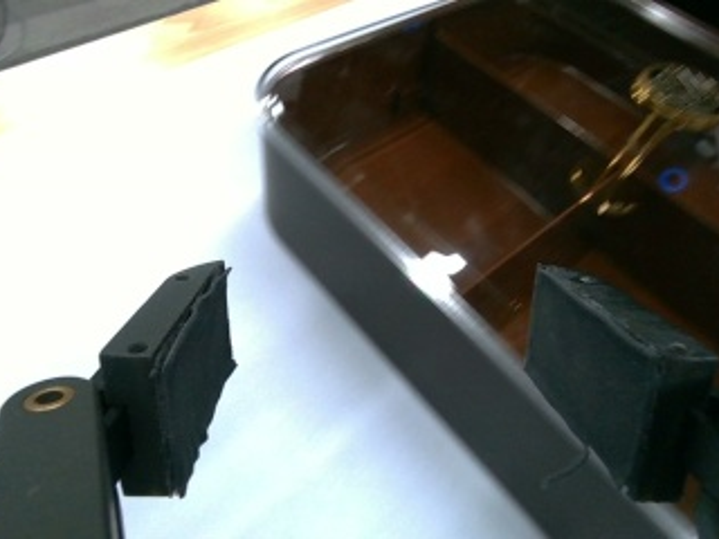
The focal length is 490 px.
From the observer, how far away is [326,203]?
182 millimetres

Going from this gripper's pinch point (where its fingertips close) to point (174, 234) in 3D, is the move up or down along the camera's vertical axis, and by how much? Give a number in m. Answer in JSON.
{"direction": "up", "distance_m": 0.024}

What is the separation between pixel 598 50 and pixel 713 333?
19.3 centimetres

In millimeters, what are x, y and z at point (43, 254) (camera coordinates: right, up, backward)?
(-145, 7, -216)

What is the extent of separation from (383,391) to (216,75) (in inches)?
8.87

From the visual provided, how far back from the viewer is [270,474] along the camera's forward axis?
180mm

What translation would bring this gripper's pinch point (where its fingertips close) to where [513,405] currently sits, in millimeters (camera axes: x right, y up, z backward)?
(42, -34, -37)

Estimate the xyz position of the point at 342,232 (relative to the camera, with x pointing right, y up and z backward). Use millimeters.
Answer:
(-7, 14, -183)

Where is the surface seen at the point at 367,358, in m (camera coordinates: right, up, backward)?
(0.003, -0.038, -0.211)

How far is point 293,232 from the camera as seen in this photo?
0.22 meters

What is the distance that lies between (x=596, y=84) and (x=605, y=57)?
0.02m

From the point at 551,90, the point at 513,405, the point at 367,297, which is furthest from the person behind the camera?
the point at 551,90

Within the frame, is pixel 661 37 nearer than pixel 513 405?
No

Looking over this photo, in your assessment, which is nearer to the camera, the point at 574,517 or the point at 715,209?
the point at 574,517

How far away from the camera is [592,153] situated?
23.6cm

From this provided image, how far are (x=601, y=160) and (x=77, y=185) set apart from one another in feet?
0.84

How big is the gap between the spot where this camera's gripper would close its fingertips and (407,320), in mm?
65

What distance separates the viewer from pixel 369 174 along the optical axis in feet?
0.88

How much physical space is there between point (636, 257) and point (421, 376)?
130mm

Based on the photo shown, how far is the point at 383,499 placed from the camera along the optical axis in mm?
181

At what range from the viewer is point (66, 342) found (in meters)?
0.20

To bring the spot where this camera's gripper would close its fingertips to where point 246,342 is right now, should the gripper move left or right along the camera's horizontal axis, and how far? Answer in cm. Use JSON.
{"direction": "left", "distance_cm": 5.3}

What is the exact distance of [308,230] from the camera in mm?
205

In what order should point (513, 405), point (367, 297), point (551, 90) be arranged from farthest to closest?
point (551, 90)
point (367, 297)
point (513, 405)

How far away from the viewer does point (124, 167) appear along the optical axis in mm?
251

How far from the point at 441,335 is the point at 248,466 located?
0.287ft
